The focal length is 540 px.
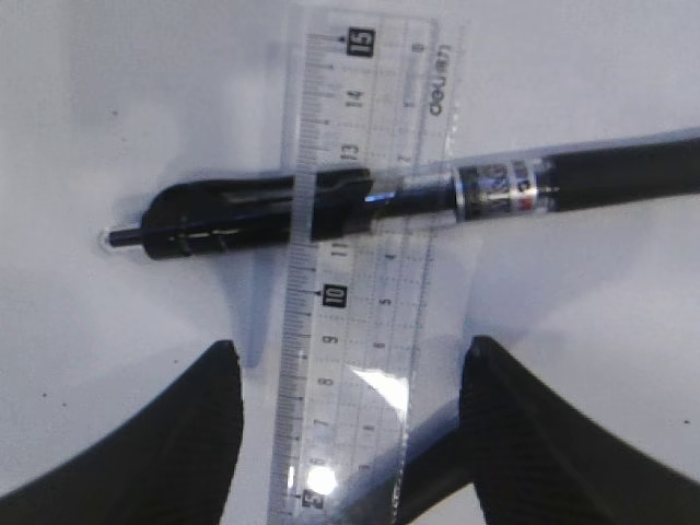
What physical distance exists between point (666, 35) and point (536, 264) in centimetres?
5.1

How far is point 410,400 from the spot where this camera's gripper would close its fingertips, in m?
0.020

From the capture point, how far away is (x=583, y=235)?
115 mm

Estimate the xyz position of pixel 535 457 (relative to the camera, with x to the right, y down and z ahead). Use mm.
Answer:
(27, 32, 79)

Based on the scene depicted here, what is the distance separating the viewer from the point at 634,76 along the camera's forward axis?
10.6 cm

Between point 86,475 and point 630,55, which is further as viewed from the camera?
point 630,55

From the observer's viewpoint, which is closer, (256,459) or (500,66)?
(500,66)

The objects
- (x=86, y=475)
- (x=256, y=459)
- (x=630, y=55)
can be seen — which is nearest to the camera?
(x=86, y=475)

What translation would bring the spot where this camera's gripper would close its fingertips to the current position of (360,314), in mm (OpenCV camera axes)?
(3, -10, -8)

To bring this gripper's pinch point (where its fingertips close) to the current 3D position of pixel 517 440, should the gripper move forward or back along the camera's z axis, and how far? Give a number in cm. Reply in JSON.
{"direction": "back", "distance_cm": 3.5}

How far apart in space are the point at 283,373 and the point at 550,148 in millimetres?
74

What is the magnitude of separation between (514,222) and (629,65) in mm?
37

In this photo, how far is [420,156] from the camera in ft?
0.356

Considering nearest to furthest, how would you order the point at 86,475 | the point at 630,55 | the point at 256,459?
the point at 86,475 → the point at 630,55 → the point at 256,459

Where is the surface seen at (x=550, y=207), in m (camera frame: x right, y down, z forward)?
(0.039, -0.007, 0.107)

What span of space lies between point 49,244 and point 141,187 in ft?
0.087

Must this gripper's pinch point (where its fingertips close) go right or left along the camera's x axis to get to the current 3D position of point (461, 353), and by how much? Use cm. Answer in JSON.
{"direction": "right", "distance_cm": 2.6}

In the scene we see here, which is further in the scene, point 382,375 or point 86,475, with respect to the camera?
point 382,375

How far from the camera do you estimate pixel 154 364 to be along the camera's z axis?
0.131 m

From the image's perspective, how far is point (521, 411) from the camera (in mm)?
86

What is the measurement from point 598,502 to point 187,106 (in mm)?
100

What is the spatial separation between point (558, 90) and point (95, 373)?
0.124 meters

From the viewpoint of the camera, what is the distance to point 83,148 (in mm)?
117

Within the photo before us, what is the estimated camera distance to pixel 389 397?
0.118m

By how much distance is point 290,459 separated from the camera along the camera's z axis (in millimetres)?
123

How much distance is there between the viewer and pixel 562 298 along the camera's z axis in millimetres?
119

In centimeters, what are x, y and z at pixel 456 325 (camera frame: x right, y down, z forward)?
(2.4, 1.9, 12.3)
